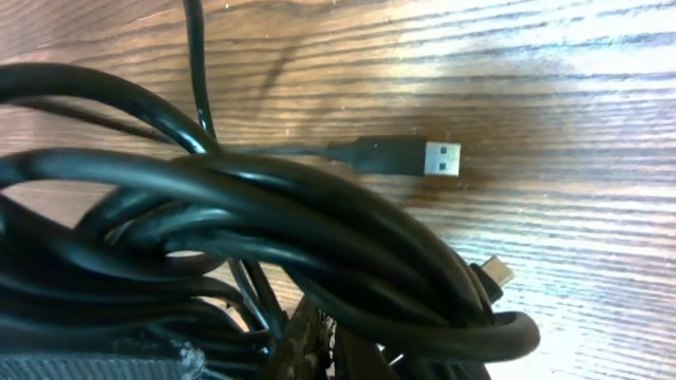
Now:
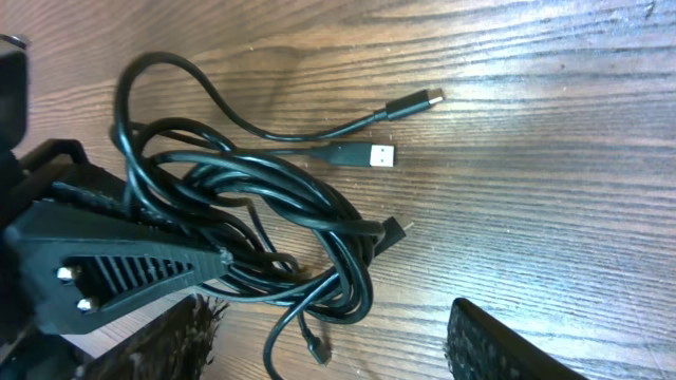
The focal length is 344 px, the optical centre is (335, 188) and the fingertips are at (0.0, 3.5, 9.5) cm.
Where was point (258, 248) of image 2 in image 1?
[253, 324]
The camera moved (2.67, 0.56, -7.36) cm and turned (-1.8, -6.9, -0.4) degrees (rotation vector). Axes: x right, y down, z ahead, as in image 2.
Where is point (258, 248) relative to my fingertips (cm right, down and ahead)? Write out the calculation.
Same point in image 1: (253, 324)
Lens distortion: small
Without the rotation = (253, 324) rotated by (1.8, 6.9, 0.4) degrees = (296, 309)
Disparity in y = 309 - 248 = 61 px
Pixels from centre = 309 - 188 = 121 px
Depth = (focal length × move down - pixels from centre × move ahead) / disparity = (344 × 0.56 - 121 × (-7.36)) / 61 = (192.64 - (-890.56)) / 61 = 1083.2 / 61 = 17.8 cm
Right of the camera = (x - centre x) × depth / focal length = (258 - 335) × 17.8 / 344 = -4.0 cm
Down from the camera = (y - centre y) × depth / focal length = (248 - 188) × 17.8 / 344 = 3.1 cm
From the fingertips = (right, down, depth) - fingertips = (-4.0, 3.1, 17.8) - (0.0, 3.5, 9.5) = (-4.0, -0.4, 8.3) cm
Between the fingers? no
